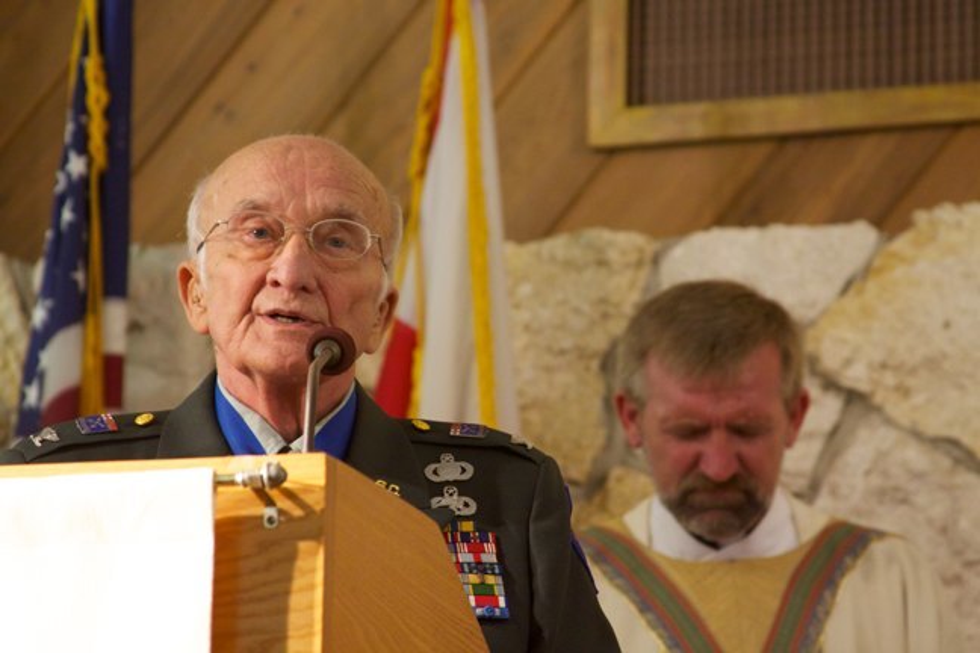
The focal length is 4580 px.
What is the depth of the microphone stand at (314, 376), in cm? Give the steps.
Edge pixels: (331, 340), (301, 450)
Physical span across the line of sight ≈ 7.0 cm
Apparent span = √((331 - 301)² + (450 - 340)²) = 114 px
Depth = focal length · physical span / apparent span = 4580 · 7.0 / 114 = 281.2 cm
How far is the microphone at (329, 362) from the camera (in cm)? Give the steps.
Edge pixels: (352, 338), (302, 448)
Physical span across the line of sight ≈ 7.5 cm
Apparent span = √((352 - 302)² + (448 - 338)²) = 121 px
Depth = focal length · physical span / apparent span = 4580 · 7.5 / 121 = 283.9 cm
